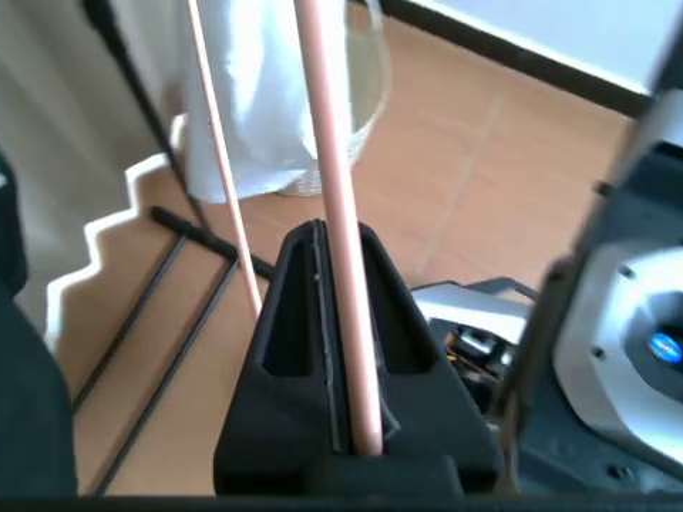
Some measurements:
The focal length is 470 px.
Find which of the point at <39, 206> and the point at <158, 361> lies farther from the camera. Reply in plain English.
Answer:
The point at <158, 361> is the farther one.
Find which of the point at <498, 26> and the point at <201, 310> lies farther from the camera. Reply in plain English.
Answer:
The point at <498, 26> is the farther one.
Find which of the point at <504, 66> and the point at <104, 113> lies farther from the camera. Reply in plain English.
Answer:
The point at <504, 66> is the farther one.
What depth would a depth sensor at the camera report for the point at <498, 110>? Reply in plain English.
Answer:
Close to 145.9 centimeters.
